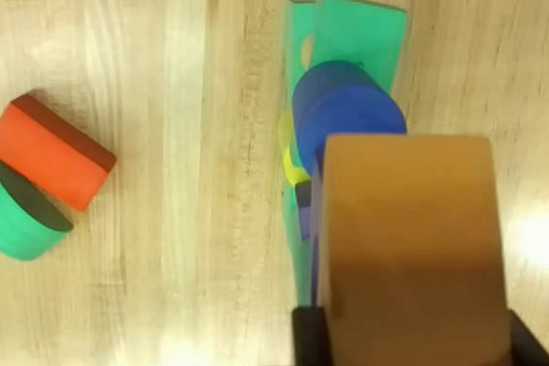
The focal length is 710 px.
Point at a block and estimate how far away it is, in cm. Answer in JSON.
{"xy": [36, 143], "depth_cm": 46.2}
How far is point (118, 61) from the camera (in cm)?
47.8
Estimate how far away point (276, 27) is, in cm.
47.4
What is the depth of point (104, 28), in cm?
46.9
